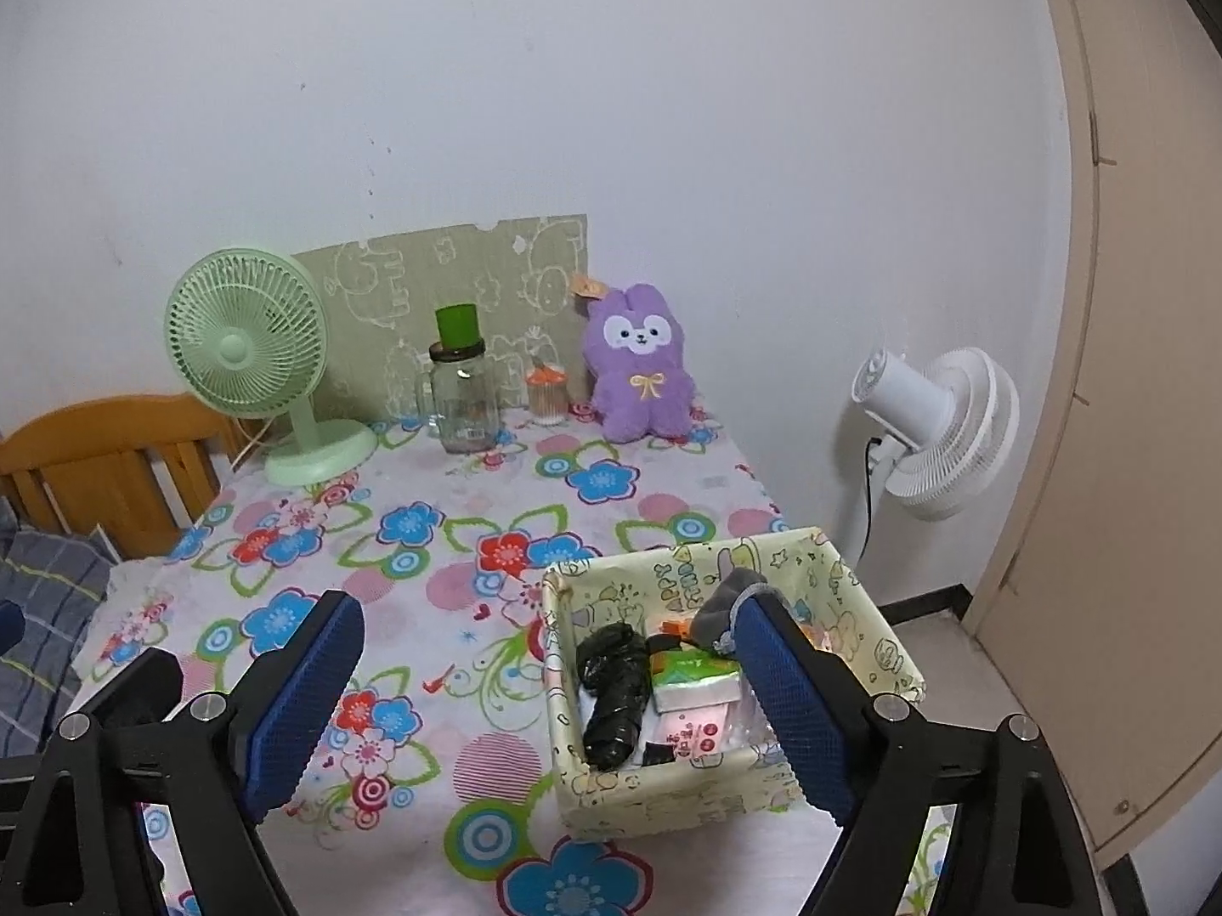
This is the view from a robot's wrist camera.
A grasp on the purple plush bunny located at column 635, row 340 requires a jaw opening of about 12 cm.
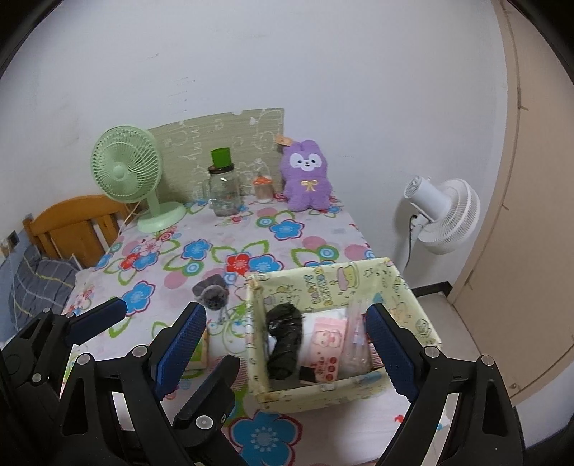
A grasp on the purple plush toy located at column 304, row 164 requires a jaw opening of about 12 cm.
